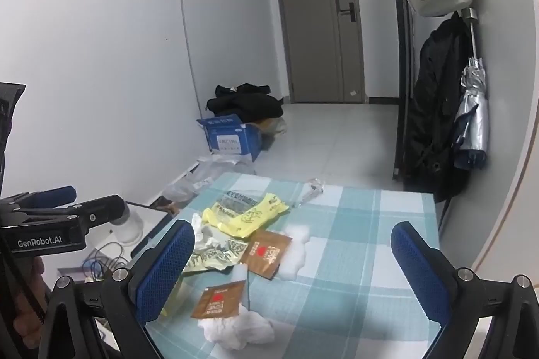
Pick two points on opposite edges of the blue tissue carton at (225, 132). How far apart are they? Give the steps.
Real size: about 36.9 cm
Endpoints: (203, 128), (261, 141)
Apparent size = sqrt((261 - 203)^2 + (141 - 128)^2) = 59 px
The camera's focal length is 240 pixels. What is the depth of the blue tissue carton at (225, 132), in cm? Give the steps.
Depth = focal length * real size / apparent size = 240 * 36.9 / 59 = 150.1 cm
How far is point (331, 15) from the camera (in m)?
2.054
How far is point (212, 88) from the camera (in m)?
1.423
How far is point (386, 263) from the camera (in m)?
0.263
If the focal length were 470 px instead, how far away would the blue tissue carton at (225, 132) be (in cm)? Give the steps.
Depth = focal length * real size / apparent size = 470 * 36.9 / 59 = 293.9 cm
